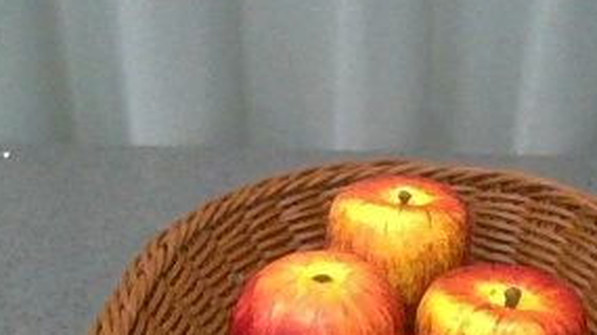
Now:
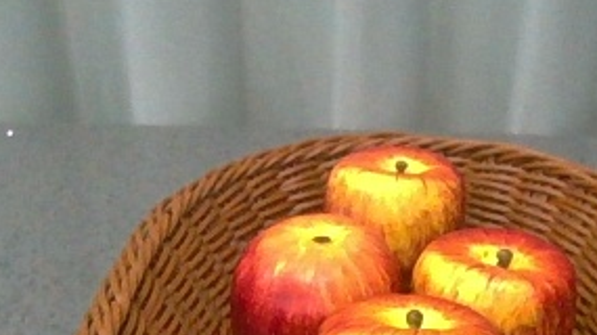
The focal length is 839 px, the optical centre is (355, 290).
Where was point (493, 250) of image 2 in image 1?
[500, 288]
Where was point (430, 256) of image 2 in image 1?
[435, 296]
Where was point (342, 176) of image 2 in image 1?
[344, 208]
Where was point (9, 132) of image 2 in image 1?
[5, 154]
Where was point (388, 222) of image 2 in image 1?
[391, 257]
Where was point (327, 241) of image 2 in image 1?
[328, 280]
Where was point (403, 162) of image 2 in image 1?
[406, 192]
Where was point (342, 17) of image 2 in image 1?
[344, 36]
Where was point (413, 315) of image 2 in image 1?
out of view
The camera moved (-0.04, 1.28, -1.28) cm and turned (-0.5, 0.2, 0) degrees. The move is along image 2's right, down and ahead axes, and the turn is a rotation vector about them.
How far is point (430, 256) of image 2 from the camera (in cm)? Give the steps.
Match in image 1: (435, 296)
Lens distortion: small
Corrected for the turn = (435, 296) rotated by (0.5, -0.2, 0) degrees = (432, 289)
Parallax in y = 289 − 256 = 33 px
Pixels from centre = 289 − 290 = -1 px
Depth = (focal length × move down − pixels from centre × move ahead) ÷ parallax = (839 × 1.28 − (-1) × (-1.28)) ÷ 33 = (1073.92 − 1.28) ÷ 33 = 1072.64 ÷ 33 = 32.5 cm
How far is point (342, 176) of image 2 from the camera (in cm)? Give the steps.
Match in image 1: (344, 208)
Lens distortion: small
Corrected for the turn = (344, 208) rotated by (0.5, -0.2, 0) degrees = (341, 201)
Parallax in y = 201 − 176 = 25 px
Pixels from centre = 201 − 290 = -89 px
Depth = (focal length × move down − pixels from centre × move ahead) ÷ parallax = (839 × 1.28 − (-89) × (-1.28)) ÷ 25 = (1073.92 − 113.92) ÷ 25 = 960 ÷ 25 = 38.4 cm
